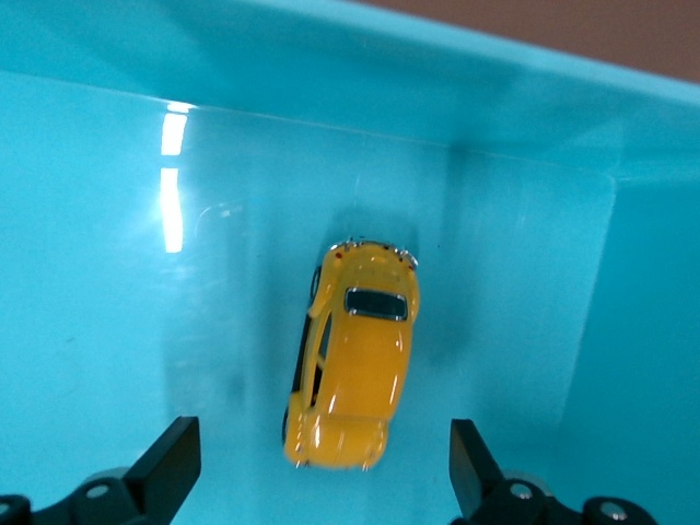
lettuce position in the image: No lettuce visible
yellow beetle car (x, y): (x=352, y=354)
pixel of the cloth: Not in this picture
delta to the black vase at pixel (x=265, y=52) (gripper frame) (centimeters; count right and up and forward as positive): Not in view
